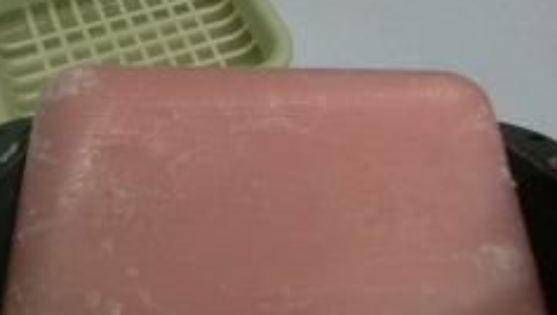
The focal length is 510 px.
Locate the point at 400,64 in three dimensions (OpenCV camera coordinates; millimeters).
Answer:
(60, -47, 262)

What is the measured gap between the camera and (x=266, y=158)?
0.07m

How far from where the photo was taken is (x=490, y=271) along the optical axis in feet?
0.24

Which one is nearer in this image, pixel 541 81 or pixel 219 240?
pixel 219 240

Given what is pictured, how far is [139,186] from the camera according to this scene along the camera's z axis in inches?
2.59

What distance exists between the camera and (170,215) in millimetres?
65

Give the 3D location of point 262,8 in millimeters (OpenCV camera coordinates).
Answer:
(-7, -64, 214)

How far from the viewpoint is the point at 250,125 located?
71mm

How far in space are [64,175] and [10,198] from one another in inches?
0.46

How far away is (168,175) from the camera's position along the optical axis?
0.219 feet

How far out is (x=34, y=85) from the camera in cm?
19.0

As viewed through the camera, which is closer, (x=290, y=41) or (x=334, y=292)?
(x=334, y=292)

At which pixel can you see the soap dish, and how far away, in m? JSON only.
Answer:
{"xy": [125, 29], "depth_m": 0.216}

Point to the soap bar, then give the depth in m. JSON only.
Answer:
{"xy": [276, 231], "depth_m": 0.067}

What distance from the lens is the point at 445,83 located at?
0.08 meters

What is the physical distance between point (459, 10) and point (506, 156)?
0.23 metres

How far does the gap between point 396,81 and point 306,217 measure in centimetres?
2.6

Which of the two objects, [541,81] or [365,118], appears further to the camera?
[541,81]

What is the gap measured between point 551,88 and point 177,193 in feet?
0.87
